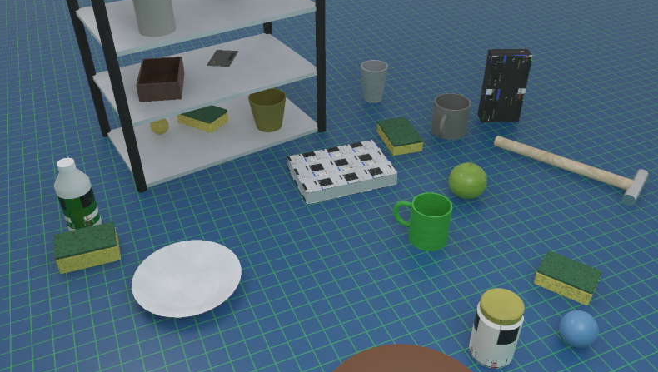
- Next, the distance between the ball at (159, 126) and the sponge at (400, 136).
(A) 0.56 m
(B) 0.33 m
- A
- Next, the distance between the spot at pixel (382, 129) and the spot at pixel (168, 121).
(A) 1.94 m
(B) 0.81 m
(C) 1.25 m
(D) 0.53 m
- D
- Next, the distance between the spot at pixel (309, 260) and the spot at pixel (78, 193).
(A) 0.87 m
(B) 0.44 m
(C) 0.22 m
(D) 0.11 m
- B
